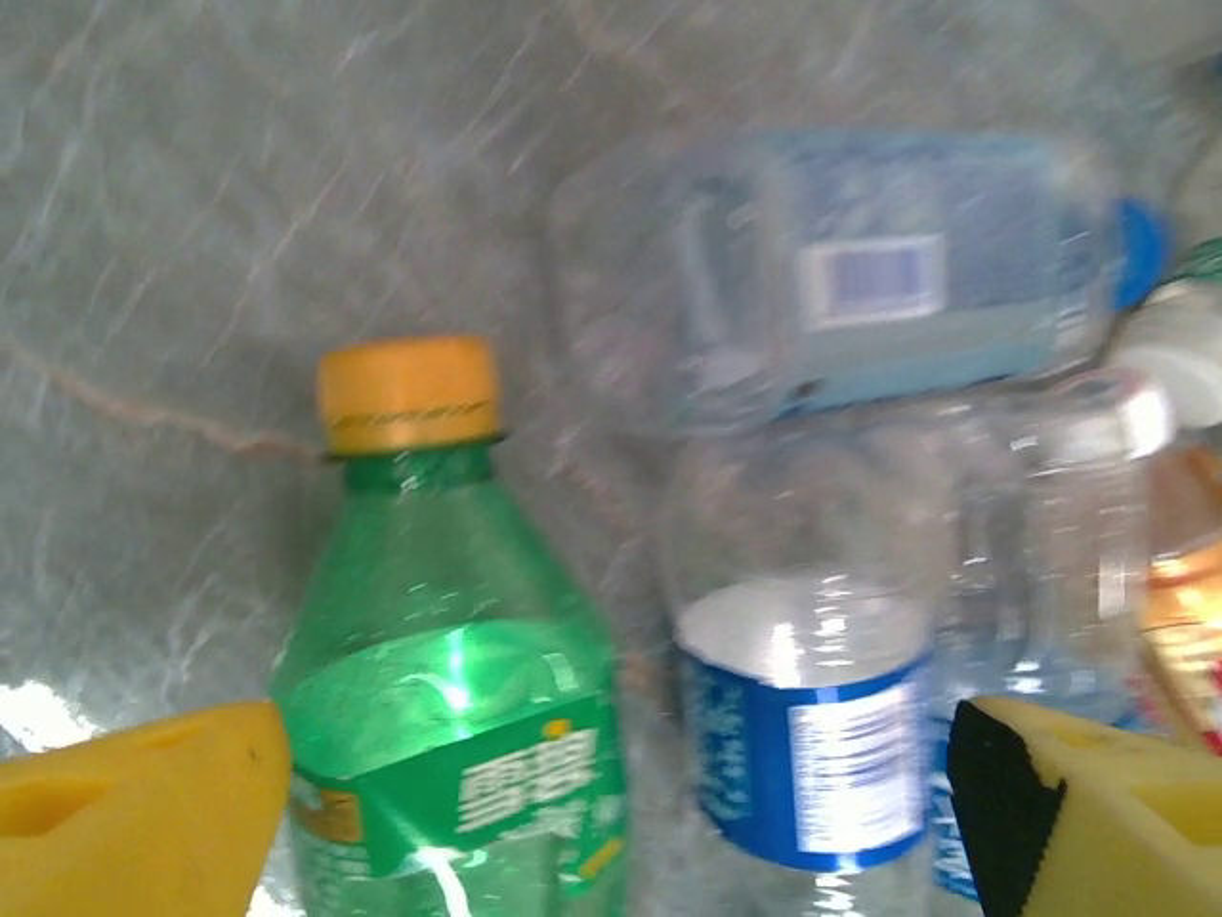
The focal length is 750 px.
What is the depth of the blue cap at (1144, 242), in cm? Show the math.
Real size ~ 2.5 cm
Edges: (1142, 299), (1146, 204)
Apparent size = sqrt((1146 - 1142)**2 + (299 - 204)**2) = 95 px
Distance = focal length * real size / apparent size = 750 * 2.5 / 95 = 19.7 cm
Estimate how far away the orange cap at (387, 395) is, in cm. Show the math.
Real size ~ 2.9 cm
Edges: (320, 403), (497, 383)
Apparent size = sqrt((497 - 320)**2 + (403 - 383)**2) = 178 px
Distance = focal length * real size / apparent size = 750 * 2.9 / 178 = 12.2 cm
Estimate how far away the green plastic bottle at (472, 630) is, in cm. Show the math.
Real size ~ 5.2 cm
Edges: (289, 645), (599, 620)
Apparent size = sqrt((599 - 289)**2 + (645 - 620)**2) = 311 px
Distance = focal length * real size / apparent size = 750 * 5.2 / 311 = 12.5 cm
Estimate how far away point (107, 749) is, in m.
0.08
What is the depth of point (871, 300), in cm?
13.9
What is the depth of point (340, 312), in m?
0.15
